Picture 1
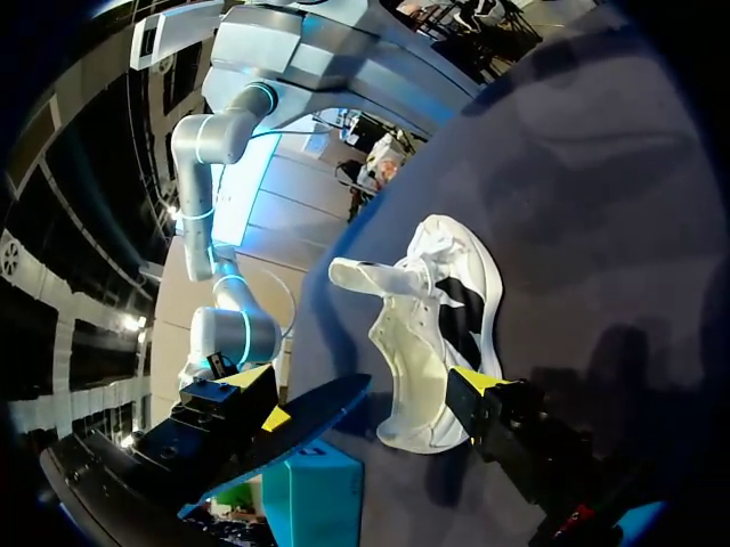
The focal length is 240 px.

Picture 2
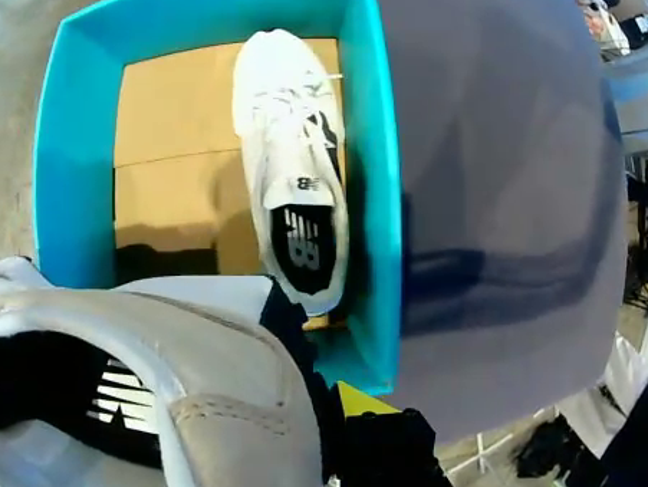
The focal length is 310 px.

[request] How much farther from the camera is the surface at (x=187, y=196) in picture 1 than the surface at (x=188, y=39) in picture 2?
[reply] 159 millimetres
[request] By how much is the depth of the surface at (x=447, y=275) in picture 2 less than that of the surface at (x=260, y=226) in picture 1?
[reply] 1916 millimetres
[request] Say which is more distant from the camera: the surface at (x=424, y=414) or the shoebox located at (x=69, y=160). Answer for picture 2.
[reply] the surface at (x=424, y=414)
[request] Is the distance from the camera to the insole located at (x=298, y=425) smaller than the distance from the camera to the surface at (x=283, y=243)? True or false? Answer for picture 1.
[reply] true
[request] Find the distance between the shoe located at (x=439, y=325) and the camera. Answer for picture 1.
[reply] 205 millimetres
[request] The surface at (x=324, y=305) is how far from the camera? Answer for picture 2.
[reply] 223 millimetres
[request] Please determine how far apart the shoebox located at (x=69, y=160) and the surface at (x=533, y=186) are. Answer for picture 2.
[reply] 578 millimetres
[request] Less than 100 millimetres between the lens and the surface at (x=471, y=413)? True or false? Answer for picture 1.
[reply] true
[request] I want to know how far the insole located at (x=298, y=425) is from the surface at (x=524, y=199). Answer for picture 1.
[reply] 325 millimetres
